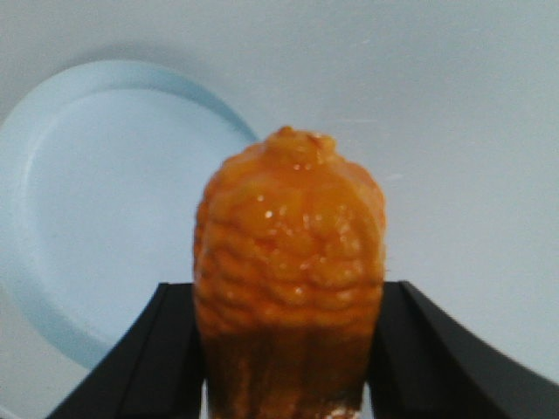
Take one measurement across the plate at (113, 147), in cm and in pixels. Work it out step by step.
Real span ≈ 17.5 cm
Edge pixels: (38, 330), (158, 66)
Apparent span = sqrt((158 - 38)^2 + (330 - 66)^2) = 290 px
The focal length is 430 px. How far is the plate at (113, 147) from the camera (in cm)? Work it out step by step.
Distance = focal length * real span / apparent span = 430 * 17.5 / 290 = 25.9 cm
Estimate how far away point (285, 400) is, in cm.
8.7
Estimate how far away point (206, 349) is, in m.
0.091
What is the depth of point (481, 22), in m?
0.206
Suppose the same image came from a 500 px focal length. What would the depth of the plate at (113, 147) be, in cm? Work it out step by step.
Distance = focal length * real span / apparent span = 500 * 17.5 / 290 = 30.2 cm
